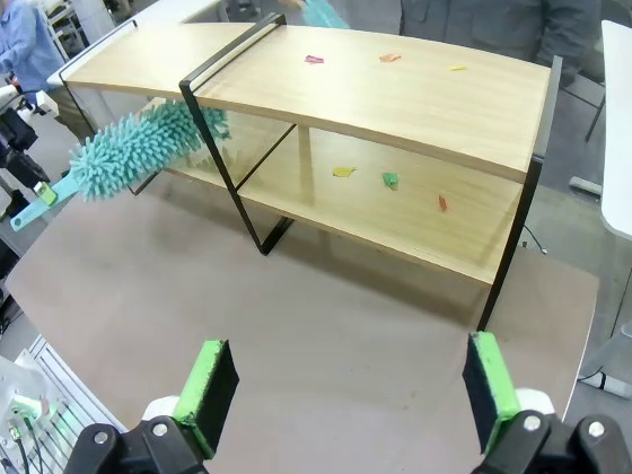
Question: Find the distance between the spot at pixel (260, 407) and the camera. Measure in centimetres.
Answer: Roughly 56.4 cm.

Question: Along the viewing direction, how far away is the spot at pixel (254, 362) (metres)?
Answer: The depth is 0.611 m.

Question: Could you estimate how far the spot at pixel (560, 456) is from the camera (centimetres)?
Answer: The depth is 7.1 cm.

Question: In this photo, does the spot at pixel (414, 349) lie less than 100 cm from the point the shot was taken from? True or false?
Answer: True

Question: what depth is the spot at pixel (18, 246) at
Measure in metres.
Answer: Close to 2.266 m.

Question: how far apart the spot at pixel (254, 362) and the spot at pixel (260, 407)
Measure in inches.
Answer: approx 3.0 in

